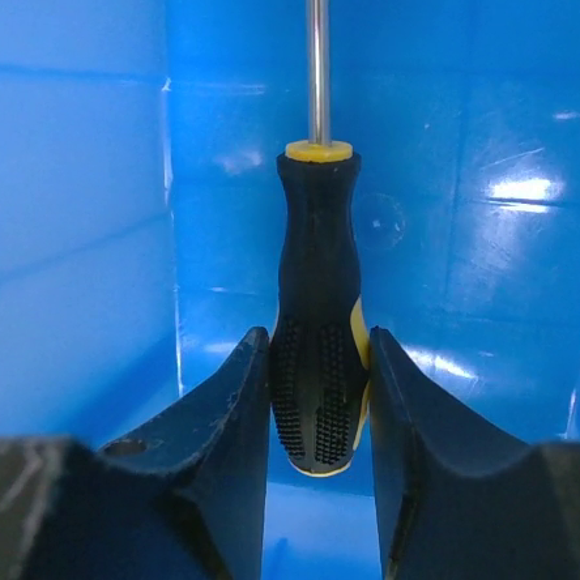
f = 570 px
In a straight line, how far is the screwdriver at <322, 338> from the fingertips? 2.3 centimeters
